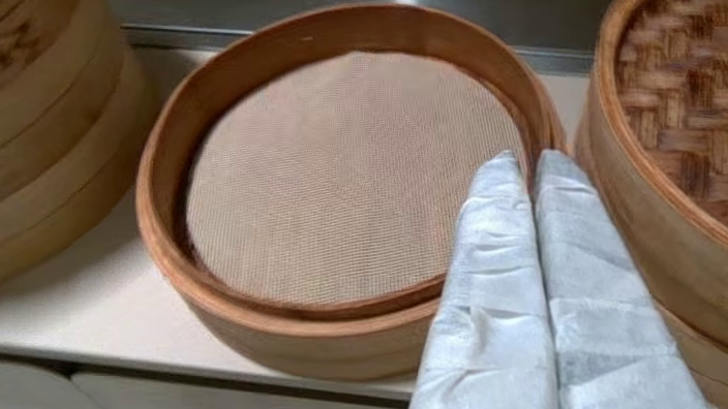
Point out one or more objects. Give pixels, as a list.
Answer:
- low steamer ring [344,176]

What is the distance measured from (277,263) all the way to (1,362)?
20.9 cm

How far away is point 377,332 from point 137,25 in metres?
0.446

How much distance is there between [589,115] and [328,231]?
18.1 cm

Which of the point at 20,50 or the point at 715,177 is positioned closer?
the point at 715,177

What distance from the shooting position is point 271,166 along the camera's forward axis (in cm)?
47.1

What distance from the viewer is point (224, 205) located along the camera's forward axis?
1.508 feet

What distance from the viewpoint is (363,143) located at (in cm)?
46.6

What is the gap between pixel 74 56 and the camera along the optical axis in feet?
1.495

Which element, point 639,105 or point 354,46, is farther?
point 354,46

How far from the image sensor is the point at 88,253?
19.41 inches

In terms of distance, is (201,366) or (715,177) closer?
(715,177)

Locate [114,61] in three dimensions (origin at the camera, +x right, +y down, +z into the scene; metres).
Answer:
(-0.172, -0.101, 0.498)

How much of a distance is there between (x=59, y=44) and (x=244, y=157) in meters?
0.130

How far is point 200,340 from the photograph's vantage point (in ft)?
1.446

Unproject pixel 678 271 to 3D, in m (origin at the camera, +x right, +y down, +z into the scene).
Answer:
(0.147, 0.032, 0.292)

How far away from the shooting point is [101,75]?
1.590 ft

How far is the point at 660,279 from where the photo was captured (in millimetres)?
310
